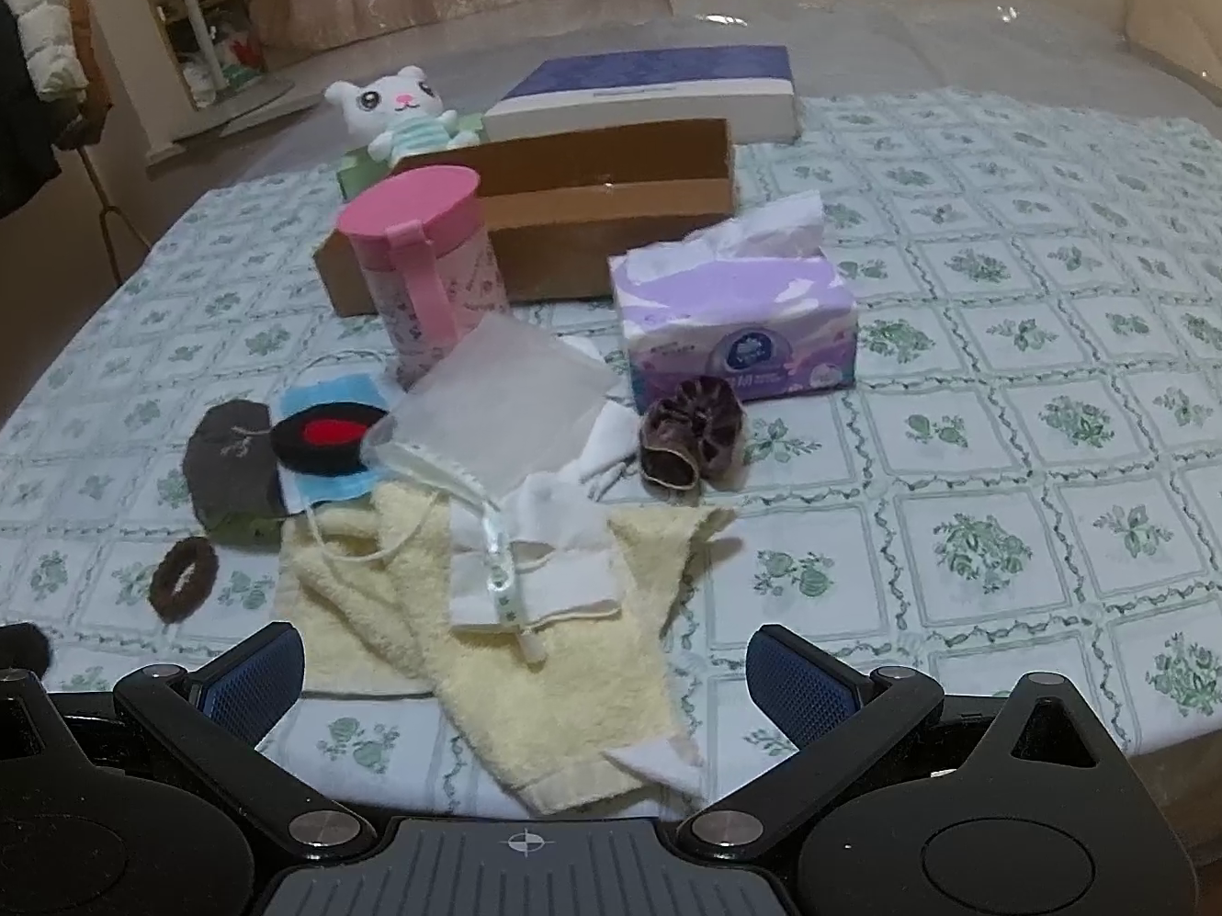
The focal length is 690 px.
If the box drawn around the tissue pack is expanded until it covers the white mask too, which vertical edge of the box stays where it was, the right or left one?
right
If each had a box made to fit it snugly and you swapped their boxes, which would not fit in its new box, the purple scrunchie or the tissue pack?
the tissue pack
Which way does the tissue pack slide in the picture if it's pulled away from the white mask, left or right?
right
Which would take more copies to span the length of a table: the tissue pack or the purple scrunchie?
the purple scrunchie
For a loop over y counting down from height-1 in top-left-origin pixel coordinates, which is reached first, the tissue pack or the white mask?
the white mask
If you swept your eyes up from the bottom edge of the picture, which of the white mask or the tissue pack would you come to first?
the white mask
